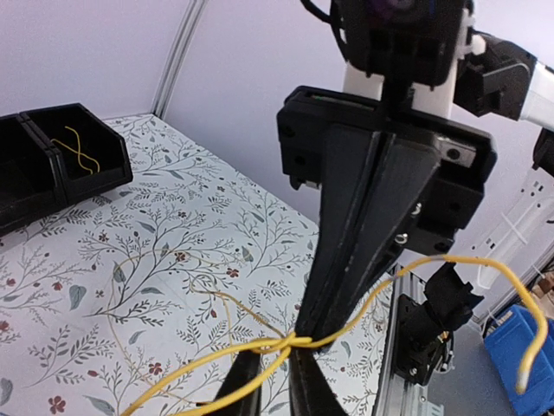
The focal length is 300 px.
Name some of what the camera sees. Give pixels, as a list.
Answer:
- yellow cable (199,364)

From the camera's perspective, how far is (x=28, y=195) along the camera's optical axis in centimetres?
31.0

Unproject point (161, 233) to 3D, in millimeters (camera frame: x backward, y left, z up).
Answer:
(-395, 159, -41)

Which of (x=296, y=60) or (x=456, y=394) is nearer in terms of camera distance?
(x=456, y=394)

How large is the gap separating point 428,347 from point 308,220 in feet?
1.136

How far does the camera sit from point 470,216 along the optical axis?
11.8cm

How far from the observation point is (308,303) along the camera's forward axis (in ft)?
0.293

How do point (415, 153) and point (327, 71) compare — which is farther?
point (327, 71)

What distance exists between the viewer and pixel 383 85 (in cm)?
11.9

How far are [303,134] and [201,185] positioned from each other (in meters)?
0.436

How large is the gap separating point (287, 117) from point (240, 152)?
586 mm

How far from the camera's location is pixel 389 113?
0.384 feet

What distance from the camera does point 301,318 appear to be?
0.089 meters

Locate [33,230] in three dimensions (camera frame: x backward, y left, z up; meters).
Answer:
(-0.281, 0.299, -0.033)

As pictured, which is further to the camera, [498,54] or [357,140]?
[498,54]

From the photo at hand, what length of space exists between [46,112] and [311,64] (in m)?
0.507

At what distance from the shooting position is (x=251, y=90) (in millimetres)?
638

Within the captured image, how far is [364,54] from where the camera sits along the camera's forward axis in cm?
8.2
